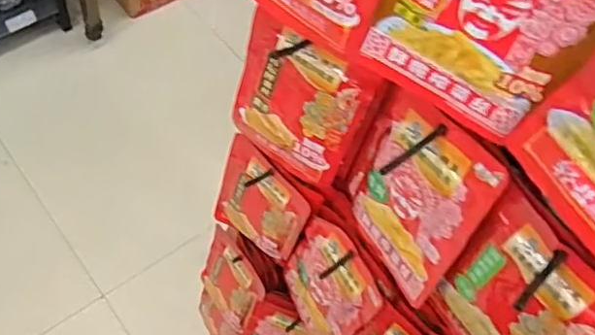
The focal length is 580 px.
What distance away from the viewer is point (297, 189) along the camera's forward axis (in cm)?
57.5

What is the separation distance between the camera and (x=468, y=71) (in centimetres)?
35.9

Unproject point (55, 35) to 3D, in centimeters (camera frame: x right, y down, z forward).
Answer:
(-75.2, -41.0, 174.0)

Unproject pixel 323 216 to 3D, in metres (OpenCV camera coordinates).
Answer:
(0.023, 0.048, 0.582)

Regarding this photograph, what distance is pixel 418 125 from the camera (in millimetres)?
436

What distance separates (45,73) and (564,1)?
176.4 cm

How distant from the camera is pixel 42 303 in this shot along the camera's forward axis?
2.212 meters

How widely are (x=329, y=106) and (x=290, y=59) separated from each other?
0.158ft

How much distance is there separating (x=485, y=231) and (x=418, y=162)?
66mm

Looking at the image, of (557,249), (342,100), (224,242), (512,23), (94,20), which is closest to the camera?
(512,23)

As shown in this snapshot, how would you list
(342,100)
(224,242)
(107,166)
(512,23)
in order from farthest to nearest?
(107,166) > (224,242) > (342,100) > (512,23)

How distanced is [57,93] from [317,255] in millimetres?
1538

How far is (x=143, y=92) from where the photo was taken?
2026 mm

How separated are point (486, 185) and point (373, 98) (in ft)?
0.362

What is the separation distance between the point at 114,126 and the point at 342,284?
1.656 metres

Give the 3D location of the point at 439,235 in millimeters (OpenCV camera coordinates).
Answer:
(103, 51, 449)

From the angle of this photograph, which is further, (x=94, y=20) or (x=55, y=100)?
(x=55, y=100)

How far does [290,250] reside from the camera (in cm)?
64.1

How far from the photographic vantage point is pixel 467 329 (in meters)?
0.475

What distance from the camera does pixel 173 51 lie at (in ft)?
6.497

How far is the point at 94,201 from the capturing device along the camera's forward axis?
83.18 inches

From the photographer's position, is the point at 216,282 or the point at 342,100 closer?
the point at 342,100

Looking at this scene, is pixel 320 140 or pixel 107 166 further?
pixel 107 166
